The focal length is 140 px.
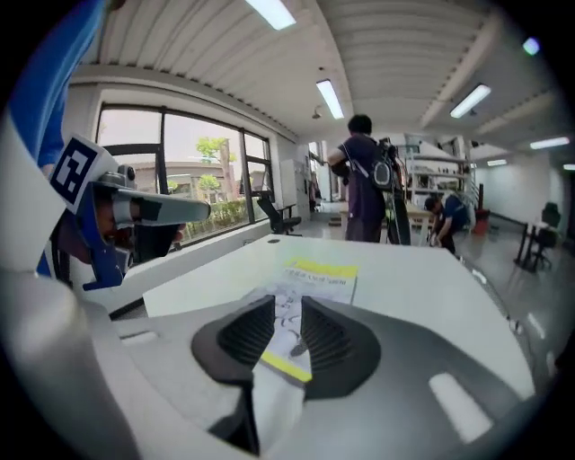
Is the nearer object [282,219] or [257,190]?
[282,219]

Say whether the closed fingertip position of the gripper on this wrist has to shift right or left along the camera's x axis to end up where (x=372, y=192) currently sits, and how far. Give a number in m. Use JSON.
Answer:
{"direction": "right", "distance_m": 0.565}

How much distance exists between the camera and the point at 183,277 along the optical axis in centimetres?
34.3

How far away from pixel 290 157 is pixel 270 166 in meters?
0.797

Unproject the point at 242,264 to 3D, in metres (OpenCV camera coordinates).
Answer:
(-0.152, 0.112, 0.416)

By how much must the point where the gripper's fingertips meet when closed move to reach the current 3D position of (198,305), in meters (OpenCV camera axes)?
(-0.191, 0.113, 0.132)

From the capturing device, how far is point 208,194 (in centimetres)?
220.6

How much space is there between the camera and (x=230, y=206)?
8.702 ft

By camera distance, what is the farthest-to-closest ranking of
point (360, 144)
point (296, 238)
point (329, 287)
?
point (360, 144) > point (296, 238) > point (329, 287)

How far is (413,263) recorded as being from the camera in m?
0.300

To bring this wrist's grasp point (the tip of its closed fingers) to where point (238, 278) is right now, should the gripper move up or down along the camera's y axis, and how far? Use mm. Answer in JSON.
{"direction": "down", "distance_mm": 79}

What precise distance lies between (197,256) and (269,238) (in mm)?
1698

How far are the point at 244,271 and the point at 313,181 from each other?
4.635 m

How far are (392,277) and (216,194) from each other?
275.4 centimetres

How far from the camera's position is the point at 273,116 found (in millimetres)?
2617

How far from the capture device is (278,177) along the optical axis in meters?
3.471

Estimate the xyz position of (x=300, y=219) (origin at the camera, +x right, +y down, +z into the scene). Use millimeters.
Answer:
(227, -207, 2676)

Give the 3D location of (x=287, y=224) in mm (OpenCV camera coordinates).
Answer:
(-39, -110, 2528)

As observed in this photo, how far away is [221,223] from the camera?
2500 millimetres

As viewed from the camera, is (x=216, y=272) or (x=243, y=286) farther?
(x=216, y=272)

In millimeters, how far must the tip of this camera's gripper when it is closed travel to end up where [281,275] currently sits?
232

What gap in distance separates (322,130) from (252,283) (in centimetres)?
458.4

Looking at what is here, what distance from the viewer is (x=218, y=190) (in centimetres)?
237.8

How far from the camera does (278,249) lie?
51.7 cm

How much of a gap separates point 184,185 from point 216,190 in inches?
24.09

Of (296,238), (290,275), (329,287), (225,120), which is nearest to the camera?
(329,287)

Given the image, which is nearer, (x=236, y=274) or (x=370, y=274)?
(x=370, y=274)
